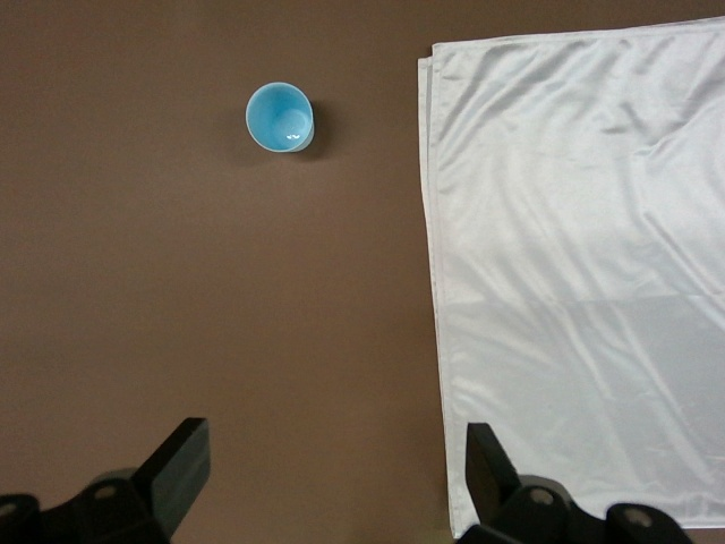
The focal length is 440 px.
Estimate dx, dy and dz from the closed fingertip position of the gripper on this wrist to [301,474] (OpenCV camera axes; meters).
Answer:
(-0.085, 0.232, 0.488)

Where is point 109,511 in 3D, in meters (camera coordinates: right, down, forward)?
(-0.058, 0.053, 0.098)

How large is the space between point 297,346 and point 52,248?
1.210ft

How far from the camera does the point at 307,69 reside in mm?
565

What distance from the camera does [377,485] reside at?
0.652 metres

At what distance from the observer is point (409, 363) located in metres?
0.621

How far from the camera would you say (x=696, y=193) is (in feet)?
1.880

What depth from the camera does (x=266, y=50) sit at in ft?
1.847

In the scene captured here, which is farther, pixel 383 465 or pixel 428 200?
pixel 383 465

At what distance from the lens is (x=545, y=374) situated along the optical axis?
619mm

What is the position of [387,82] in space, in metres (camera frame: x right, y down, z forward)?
(0.028, -0.251, 0.564)

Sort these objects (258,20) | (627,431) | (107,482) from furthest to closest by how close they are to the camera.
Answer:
(627,431)
(258,20)
(107,482)

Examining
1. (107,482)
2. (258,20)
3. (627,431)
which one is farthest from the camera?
(627,431)

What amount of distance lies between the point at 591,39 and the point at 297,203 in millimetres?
428

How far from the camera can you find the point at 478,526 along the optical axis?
0.294 feet

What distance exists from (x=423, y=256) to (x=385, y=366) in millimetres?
164

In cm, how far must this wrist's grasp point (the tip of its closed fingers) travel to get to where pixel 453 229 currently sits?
46.3

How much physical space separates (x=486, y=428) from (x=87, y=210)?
63.9 cm

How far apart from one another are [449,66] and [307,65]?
18.2 centimetres

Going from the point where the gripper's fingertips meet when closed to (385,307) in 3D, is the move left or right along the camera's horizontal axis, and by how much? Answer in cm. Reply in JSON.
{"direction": "right", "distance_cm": 3.8}

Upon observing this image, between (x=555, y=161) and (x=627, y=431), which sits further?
(x=627, y=431)

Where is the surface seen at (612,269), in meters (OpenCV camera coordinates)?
(0.334, -0.010, 0.592)

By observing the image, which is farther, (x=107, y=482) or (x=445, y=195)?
(x=445, y=195)

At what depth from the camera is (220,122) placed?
57.9 cm

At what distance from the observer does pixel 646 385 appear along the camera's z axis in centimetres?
61.7

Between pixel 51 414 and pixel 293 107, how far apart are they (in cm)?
57.2

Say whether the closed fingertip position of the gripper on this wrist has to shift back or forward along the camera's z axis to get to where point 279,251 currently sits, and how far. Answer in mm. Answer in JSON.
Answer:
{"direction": "forward", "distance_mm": 438}
